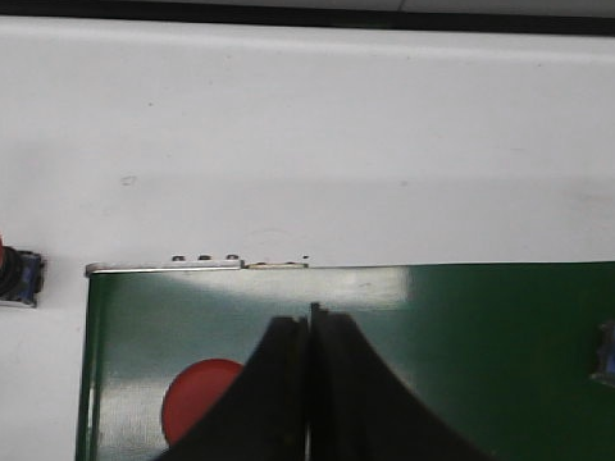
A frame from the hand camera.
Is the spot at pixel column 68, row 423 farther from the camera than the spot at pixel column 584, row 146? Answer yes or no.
no

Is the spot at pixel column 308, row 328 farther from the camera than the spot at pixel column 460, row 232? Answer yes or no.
no

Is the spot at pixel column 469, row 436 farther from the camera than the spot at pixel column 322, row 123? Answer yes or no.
no

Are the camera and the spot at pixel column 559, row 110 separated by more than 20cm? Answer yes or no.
yes

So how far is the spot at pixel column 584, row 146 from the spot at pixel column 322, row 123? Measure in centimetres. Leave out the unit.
18.1

